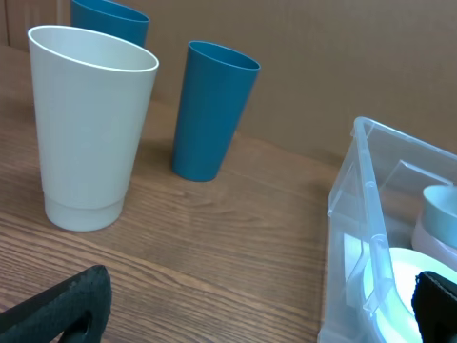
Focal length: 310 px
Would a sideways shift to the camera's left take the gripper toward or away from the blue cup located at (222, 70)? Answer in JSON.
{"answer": "toward"}
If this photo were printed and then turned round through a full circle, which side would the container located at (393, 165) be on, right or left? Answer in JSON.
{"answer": "right"}
